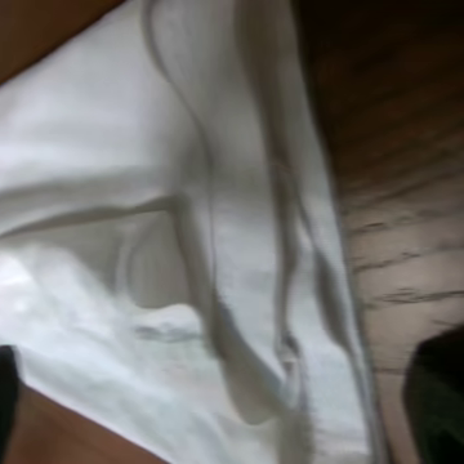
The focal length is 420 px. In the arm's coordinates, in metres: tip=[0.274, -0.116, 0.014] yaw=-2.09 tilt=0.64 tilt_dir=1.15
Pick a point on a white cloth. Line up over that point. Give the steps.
White cloth: at (96, 226)
Where the gripper would land: (268, 325)
Error right in the picture ≈ -0.071 m
Error up in the picture ≈ 0.008 m
Picture right, in the arm's axes = (cos(yaw), sin(yaw)) = (cos(-2.09), sin(-2.09)) = (-0.496, -0.868)
Picture up, in the arm's axes = (-sin(yaw), cos(yaw)) = (0.868, -0.496)
Move = error right · picture right + error up · picture up = -0.071 · (-0.496, -0.868) + 0.008 · (0.868, -0.496) = (0.042, 0.058) m
Target = tip + move = (0.274, -0.116) + (0.042, 0.058) = (0.316, -0.058) m
Distance to move = √(0.042² + 0.058²) = 0.072 m
Lined up before moving (within 0.02 m)? 0.072 ≥ 0.02, so no
